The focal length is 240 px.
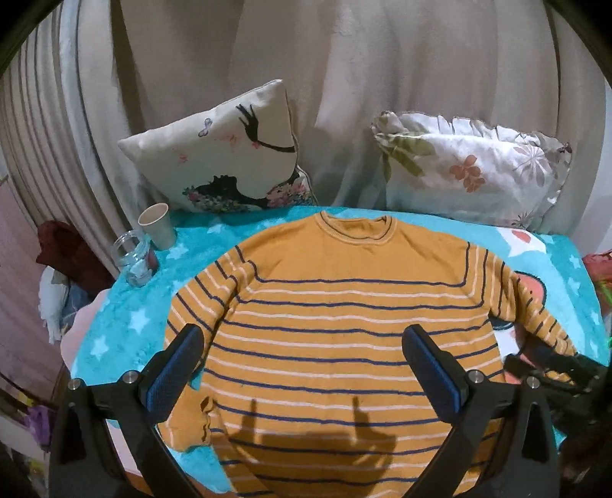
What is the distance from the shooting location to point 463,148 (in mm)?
315

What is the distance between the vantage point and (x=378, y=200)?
0.50 m

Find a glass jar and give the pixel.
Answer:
(135, 258)

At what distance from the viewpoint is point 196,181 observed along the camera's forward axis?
1.315 feet

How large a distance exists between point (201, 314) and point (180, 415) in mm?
144

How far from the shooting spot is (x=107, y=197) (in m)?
0.49

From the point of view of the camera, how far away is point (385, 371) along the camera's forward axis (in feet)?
0.82

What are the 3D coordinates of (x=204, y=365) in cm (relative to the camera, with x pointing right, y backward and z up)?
(-13.8, -28.2, -15.2)

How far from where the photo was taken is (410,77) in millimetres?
288

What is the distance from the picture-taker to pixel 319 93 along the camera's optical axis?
14.02 inches

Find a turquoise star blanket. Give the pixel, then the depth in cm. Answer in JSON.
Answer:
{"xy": [126, 321], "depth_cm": 33.7}

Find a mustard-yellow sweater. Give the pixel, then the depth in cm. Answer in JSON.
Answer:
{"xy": [337, 306], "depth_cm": 32.2}

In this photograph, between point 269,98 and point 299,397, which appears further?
point 269,98

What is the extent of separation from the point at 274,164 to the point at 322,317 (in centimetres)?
26.7

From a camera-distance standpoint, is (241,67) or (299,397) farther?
(241,67)

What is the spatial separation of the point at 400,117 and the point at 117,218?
2.525 feet

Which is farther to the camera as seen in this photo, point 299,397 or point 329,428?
point 299,397

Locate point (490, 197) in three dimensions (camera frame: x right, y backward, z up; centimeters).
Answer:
(38.0, -35.7, 11.9)

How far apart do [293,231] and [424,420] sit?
0.37 metres

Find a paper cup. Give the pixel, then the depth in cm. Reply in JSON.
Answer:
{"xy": [158, 225], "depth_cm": 41.4}

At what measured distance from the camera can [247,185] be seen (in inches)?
16.33
